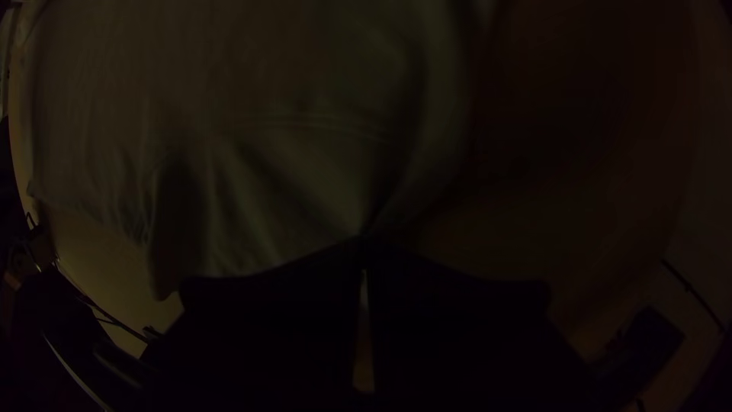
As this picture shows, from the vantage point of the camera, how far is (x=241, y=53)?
100 mm

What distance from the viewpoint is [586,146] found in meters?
0.11

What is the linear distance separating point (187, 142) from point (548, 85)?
0.581 feet

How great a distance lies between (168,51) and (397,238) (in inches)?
5.93

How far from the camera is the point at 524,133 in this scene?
10.8 cm

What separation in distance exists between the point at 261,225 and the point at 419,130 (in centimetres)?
8.1

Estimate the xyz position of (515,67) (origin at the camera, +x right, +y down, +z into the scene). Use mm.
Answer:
(69, -49, 98)

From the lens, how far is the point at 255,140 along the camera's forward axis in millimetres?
102

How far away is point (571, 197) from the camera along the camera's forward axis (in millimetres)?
118

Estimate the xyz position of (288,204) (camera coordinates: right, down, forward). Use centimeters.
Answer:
(-3.3, 1.3, 10.9)

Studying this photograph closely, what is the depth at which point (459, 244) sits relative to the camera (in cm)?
12.7

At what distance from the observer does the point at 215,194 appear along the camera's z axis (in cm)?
11.0

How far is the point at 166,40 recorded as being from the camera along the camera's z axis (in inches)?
3.76

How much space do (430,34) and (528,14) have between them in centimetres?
5.5

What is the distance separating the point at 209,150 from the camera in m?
0.10

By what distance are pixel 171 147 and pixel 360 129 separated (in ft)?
0.31

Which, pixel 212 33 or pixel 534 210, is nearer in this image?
pixel 212 33

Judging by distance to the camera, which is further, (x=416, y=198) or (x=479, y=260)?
(x=479, y=260)

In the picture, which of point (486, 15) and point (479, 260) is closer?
point (486, 15)

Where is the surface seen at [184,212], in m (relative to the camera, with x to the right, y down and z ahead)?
(-0.097, 0.021, 0.115)
